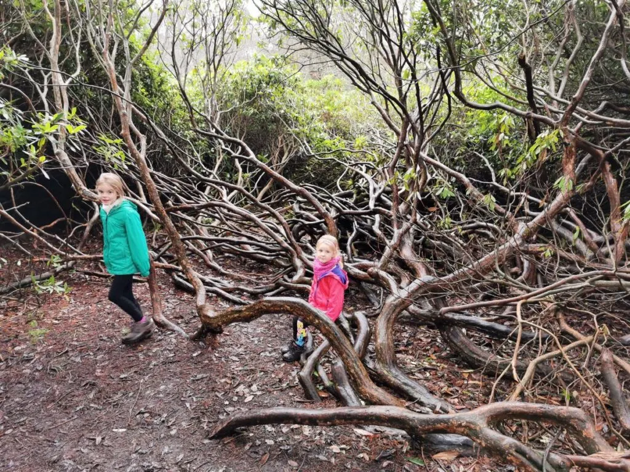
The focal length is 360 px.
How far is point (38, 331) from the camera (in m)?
3.40
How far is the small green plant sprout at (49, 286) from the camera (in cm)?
330.7
